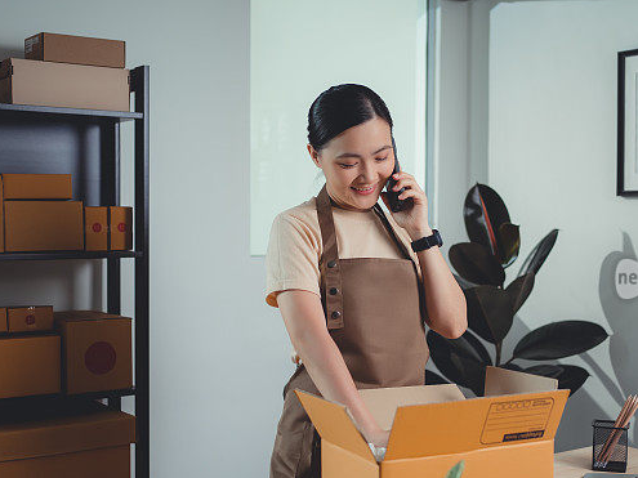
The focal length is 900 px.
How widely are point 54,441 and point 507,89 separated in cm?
239

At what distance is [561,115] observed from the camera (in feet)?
12.1

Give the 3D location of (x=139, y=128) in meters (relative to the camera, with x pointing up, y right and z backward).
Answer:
(0.36, -0.58, -3.01)

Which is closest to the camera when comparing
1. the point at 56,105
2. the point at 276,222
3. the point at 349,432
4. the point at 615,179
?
the point at 349,432

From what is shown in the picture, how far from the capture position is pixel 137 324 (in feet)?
9.91

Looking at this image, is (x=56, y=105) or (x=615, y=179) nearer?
(x=56, y=105)

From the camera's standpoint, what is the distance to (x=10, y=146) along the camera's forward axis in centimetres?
310

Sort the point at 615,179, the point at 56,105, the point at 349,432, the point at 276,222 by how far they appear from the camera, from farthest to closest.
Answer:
the point at 615,179 → the point at 56,105 → the point at 276,222 → the point at 349,432

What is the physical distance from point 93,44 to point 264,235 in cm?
107

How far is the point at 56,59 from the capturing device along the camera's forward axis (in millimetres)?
2889

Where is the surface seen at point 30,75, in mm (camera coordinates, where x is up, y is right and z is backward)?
(497, -877, -2836)

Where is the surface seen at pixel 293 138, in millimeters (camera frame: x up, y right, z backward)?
(418, -105, -3785)

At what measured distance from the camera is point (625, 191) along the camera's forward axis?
11.0 feet

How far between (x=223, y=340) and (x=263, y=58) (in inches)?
45.3

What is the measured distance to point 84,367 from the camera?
290 centimetres

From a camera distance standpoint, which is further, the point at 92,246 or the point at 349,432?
the point at 92,246

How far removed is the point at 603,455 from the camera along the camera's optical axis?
84.4 inches

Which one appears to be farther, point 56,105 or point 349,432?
point 56,105

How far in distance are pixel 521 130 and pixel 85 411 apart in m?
2.13

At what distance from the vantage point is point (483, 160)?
4.10m

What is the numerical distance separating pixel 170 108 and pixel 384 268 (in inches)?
65.7

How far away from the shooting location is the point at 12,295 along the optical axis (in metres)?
3.13

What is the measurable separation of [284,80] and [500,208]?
1.07 m
